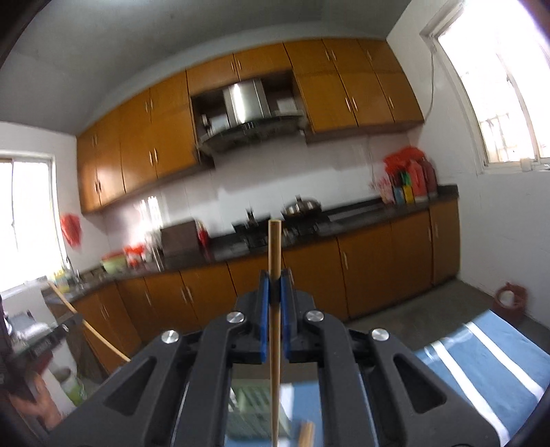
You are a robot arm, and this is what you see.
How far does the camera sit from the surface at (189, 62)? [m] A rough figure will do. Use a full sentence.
The depth of the surface at (189, 62) is 1.5 metres.
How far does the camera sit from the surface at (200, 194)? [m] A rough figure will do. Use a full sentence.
The depth of the surface at (200, 194) is 1.9 metres.
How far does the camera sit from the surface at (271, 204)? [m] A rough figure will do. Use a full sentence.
The depth of the surface at (271, 204) is 1.9 metres.
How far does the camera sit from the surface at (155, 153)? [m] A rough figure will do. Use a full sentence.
The depth of the surface at (155, 153) is 1.5 metres.
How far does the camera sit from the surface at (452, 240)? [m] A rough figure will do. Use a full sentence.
The depth of the surface at (452, 240) is 1.3 metres.
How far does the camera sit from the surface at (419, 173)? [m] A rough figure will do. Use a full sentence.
The depth of the surface at (419, 173) is 1.4 metres.
